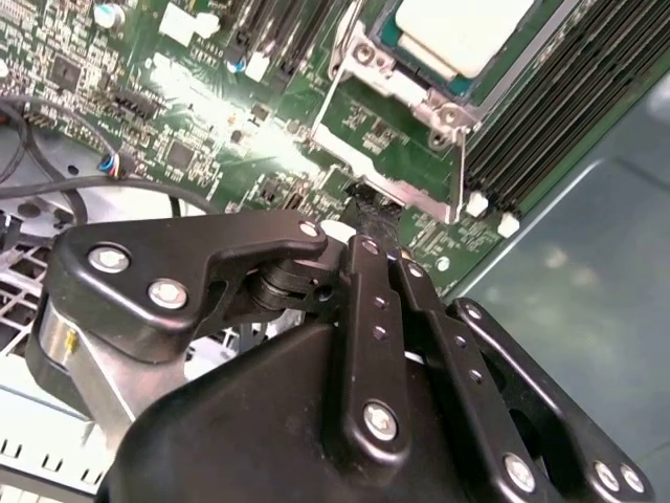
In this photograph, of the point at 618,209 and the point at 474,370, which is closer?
the point at 474,370

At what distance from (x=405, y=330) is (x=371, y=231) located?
46 millimetres

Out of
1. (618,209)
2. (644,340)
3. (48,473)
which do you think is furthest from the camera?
(644,340)

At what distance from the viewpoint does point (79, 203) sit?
20.4 centimetres

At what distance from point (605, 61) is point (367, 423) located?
189mm

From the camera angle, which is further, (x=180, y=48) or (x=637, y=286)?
(x=637, y=286)

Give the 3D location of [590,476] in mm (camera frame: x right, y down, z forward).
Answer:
(49, 43, 78)

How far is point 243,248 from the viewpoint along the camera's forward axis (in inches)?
3.67

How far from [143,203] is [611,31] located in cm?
23.7

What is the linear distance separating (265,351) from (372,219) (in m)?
0.087

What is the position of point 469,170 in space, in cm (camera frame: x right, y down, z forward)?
(6.5, -3.8, 19.8)

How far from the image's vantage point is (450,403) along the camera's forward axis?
79 mm

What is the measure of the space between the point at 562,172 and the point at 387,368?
0.172 metres

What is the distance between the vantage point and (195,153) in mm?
202

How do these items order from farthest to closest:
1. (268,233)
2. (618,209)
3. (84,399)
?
(618,209)
(268,233)
(84,399)

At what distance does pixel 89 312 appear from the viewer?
0.066 metres

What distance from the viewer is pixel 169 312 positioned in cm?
6.7

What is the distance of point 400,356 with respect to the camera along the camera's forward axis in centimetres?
7.9

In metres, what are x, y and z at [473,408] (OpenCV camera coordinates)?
(0.025, 0.029, 0.075)

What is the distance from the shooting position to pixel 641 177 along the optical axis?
16.5 centimetres

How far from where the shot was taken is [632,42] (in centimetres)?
17.0

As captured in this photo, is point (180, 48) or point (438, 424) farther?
point (180, 48)
